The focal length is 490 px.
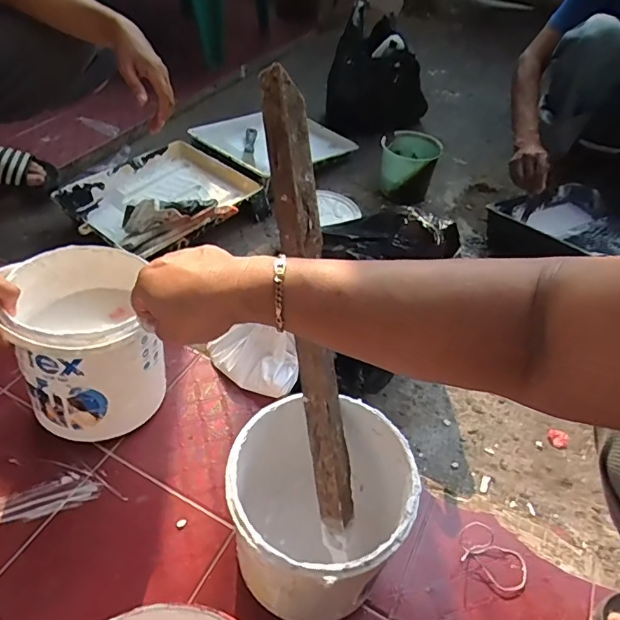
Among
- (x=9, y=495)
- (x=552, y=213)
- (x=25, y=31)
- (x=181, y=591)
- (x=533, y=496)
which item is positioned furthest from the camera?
(x=552, y=213)

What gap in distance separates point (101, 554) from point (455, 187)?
104.9cm

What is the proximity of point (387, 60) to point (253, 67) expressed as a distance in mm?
497

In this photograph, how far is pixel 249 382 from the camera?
721 mm

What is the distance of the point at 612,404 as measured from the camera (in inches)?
11.11

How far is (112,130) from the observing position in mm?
1223

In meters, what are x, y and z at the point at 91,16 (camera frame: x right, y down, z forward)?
(-0.345, -0.465, 0.777)

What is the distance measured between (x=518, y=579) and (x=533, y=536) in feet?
0.205

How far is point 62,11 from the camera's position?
78.4cm

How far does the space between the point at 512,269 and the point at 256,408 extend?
47.3 centimetres

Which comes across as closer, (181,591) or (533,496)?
(181,591)

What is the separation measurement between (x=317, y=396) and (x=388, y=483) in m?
0.127

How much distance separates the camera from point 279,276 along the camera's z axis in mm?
337

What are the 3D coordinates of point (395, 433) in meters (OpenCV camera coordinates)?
(0.087, 0.126, 0.500)

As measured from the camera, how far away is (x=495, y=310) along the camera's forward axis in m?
0.311

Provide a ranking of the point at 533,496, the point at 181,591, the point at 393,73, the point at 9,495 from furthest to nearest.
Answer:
the point at 393,73
the point at 533,496
the point at 9,495
the point at 181,591

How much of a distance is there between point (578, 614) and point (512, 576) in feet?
0.247

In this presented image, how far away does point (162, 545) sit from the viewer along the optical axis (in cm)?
57.5

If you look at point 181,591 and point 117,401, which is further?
point 117,401

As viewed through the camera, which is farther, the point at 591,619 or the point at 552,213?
the point at 552,213

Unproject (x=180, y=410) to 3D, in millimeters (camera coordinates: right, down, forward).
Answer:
(-186, 144, 705)

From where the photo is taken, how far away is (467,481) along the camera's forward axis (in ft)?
2.267

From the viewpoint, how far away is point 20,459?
0.634 m
